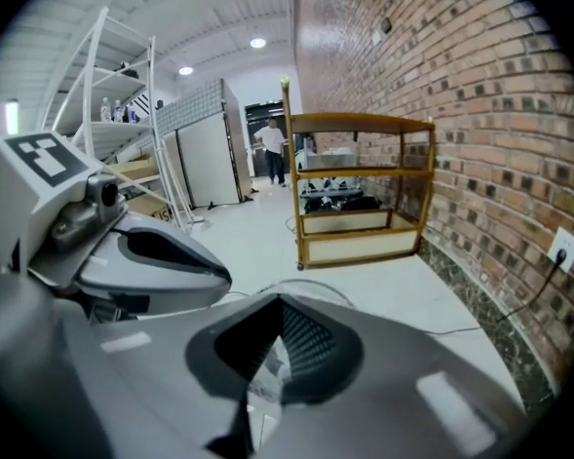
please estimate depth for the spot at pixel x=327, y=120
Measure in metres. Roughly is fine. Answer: 0.47 metres
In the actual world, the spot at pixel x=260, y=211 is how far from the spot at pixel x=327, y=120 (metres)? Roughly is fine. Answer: 1.27 metres
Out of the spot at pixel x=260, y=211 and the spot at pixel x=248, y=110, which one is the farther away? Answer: the spot at pixel x=248, y=110
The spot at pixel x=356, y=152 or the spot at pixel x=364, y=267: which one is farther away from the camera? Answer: the spot at pixel x=356, y=152
